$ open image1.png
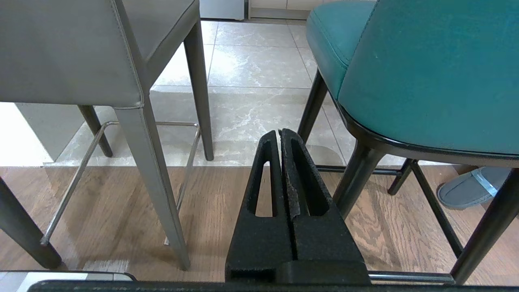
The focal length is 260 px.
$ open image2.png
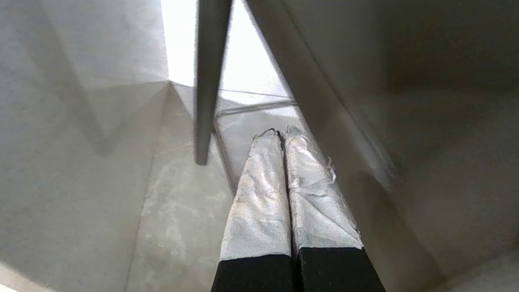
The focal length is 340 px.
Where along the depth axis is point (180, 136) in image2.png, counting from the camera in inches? 31.0
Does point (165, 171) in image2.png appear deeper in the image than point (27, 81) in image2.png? yes
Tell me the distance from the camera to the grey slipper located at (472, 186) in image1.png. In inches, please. 33.2
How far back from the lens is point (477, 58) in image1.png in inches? 8.4
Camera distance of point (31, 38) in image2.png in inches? 10.5
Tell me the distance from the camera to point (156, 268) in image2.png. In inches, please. 24.2
